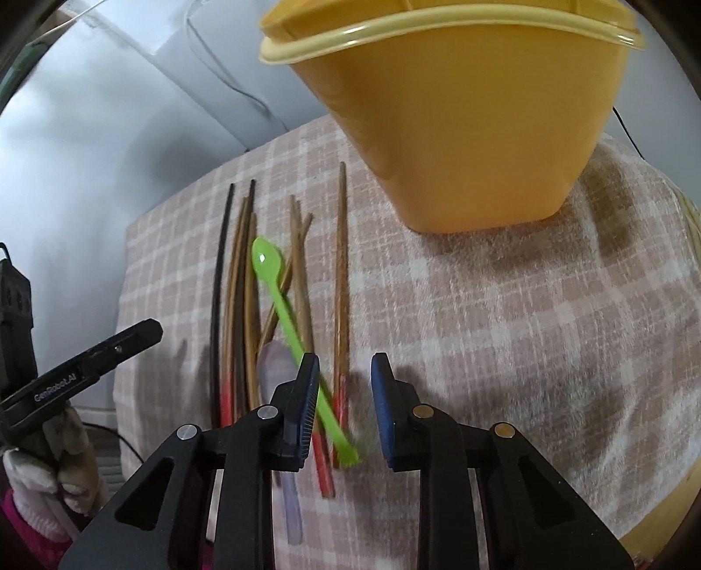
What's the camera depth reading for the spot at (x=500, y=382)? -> Depth: 0.119m.
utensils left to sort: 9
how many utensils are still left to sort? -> there are 9 utensils left to sort.
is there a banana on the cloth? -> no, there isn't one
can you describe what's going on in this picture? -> a dark two-fingered gripper is reaching over a round surface covered with a beige and white checked cloth. several chopsticks, a green spoon and a translucent purplish utensil lie on it, with a big yellow container behind them. a gloved hand and another black device are at the left edge.
